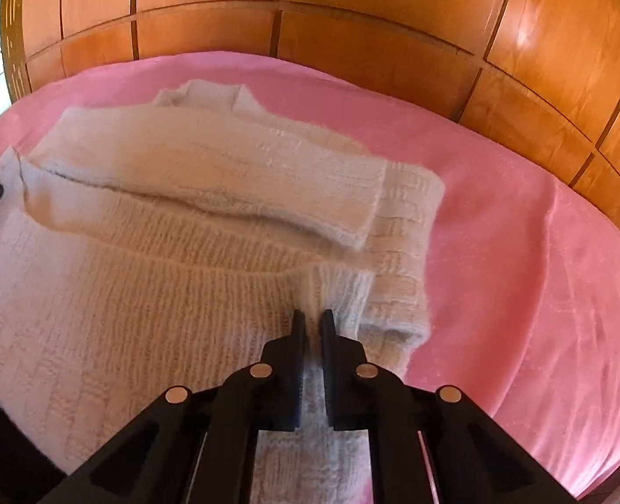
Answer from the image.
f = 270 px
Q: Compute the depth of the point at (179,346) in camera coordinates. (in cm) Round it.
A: 12 cm
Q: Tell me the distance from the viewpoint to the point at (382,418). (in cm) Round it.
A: 6 cm
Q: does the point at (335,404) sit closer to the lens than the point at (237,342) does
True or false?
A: true
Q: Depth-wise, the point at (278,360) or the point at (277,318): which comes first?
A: the point at (278,360)
